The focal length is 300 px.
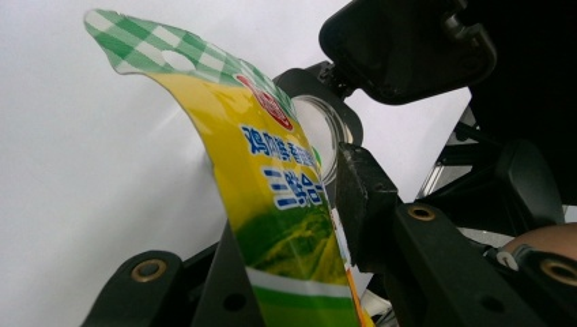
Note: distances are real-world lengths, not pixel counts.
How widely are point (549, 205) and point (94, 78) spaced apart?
21.43 inches

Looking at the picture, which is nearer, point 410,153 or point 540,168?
point 410,153

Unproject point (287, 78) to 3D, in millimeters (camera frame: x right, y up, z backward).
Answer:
(0, 50, -172)

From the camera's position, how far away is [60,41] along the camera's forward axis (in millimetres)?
181

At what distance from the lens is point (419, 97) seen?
177mm

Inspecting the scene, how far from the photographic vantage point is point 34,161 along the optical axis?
17.4 centimetres

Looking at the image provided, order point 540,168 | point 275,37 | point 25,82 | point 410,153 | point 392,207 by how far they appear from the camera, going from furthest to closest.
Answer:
point 540,168, point 410,153, point 275,37, point 25,82, point 392,207

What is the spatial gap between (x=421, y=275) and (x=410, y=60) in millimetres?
131

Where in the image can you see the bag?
[272,198]

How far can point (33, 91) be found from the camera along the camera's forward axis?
0.570 feet

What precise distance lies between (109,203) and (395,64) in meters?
0.198

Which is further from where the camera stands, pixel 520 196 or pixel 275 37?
pixel 520 196

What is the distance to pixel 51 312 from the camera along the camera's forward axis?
0.177m

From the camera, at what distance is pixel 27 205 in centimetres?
17.1

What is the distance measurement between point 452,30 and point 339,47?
5.7 cm

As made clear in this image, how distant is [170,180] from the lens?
21.4 cm

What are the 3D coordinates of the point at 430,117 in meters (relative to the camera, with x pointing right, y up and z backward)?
(0.182, 0.059, -0.376)

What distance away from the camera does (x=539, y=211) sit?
0.391 m
